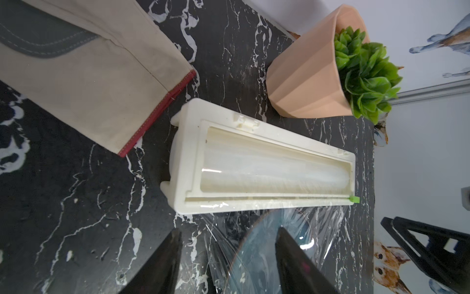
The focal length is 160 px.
1. The wrap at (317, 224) — left of the gripper or not?
no
2. The glove — left of the gripper or not?
yes
3. How far must the end effector move forward until its tips are level with the glove, in millimeters? A rough figure will do.
About 103 millimetres.
4. tell me up or down in the wrist image to point at the glove
Camera frame says up.
5. In the direction the gripper is pointing, how far off is the wrap, in millimeters? A rough figure will do.
The wrap is 195 millimetres ahead.
